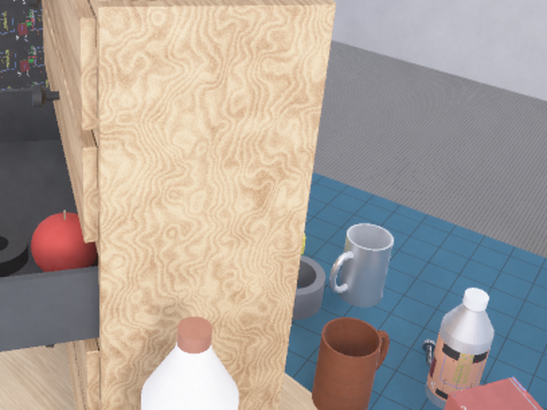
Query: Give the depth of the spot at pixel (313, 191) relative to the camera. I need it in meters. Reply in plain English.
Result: In camera coordinates, the spot at pixel (313, 191) has a depth of 1.504 metres.
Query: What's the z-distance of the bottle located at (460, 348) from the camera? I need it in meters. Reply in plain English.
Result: The z-distance from the camera to the bottle located at (460, 348) is 0.999 metres.
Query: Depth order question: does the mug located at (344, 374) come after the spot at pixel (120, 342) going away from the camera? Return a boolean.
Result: true
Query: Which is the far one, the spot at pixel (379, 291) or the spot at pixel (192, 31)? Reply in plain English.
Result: In this photo, of the spot at pixel (379, 291) and the spot at pixel (192, 31), the more distant one is the spot at pixel (379, 291).
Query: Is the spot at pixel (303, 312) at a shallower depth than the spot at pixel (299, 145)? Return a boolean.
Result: false
